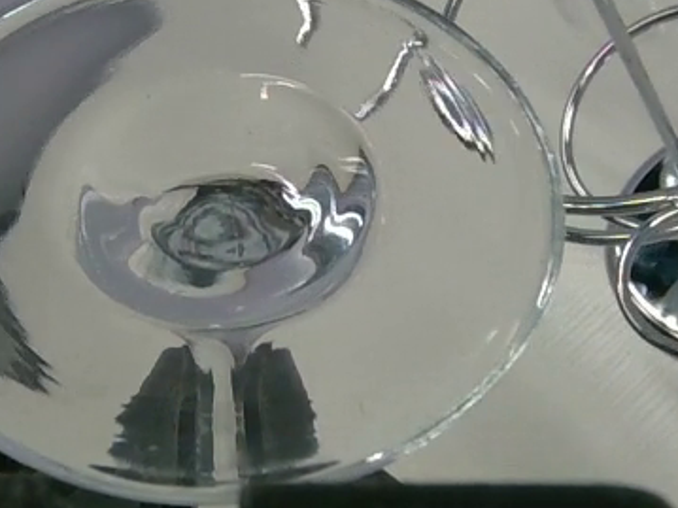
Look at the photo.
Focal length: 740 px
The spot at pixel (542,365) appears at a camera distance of 45.9 cm.
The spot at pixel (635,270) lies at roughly 43.6 cm from the camera.
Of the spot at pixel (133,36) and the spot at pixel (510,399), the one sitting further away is the spot at pixel (510,399).
